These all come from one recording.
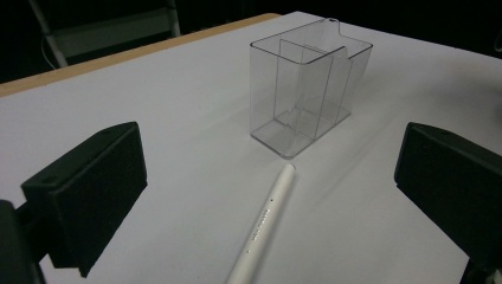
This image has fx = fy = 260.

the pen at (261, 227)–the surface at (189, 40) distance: 20.6 inches
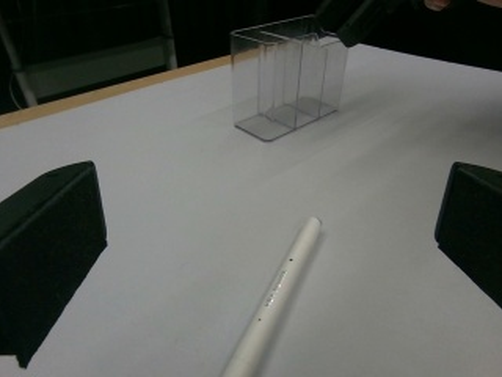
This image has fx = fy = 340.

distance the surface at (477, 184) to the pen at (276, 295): 5.4 inches
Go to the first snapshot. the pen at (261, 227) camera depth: 7.3 inches
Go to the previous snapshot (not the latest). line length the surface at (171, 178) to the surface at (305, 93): 5.6 inches
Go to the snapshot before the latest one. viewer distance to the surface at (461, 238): 2.4 inches
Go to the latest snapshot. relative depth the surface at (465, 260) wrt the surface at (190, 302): -4.7 inches
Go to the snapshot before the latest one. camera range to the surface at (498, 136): 11.4 inches
